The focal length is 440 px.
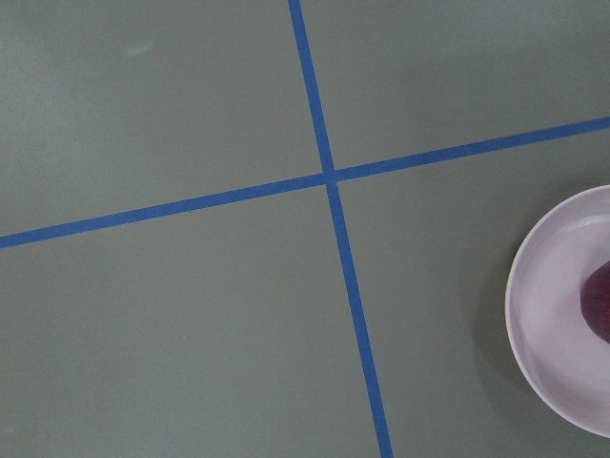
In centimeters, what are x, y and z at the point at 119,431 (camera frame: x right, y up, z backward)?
(-15.1, -16.2, -35.9)

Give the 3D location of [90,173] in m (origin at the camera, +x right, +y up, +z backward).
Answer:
(-0.180, 0.049, -0.370)

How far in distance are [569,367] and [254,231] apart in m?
0.278

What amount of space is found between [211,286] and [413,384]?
0.183 meters

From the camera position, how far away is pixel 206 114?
14.68 inches

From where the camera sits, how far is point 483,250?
36.6 centimetres

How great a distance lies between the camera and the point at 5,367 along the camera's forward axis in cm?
36.2

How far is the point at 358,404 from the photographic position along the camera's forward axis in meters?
0.360

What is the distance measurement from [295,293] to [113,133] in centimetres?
20.3

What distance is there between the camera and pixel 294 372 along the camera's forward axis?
0.361 meters

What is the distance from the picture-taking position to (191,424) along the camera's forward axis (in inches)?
14.14

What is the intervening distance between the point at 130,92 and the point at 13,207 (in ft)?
0.448

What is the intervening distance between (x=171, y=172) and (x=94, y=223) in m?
0.076

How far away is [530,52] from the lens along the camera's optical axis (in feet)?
1.232

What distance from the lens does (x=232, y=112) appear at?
0.373 meters

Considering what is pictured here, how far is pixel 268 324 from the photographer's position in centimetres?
36.3

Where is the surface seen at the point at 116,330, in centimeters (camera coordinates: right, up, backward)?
(-15.5, -8.1, -36.3)

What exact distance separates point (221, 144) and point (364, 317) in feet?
0.610
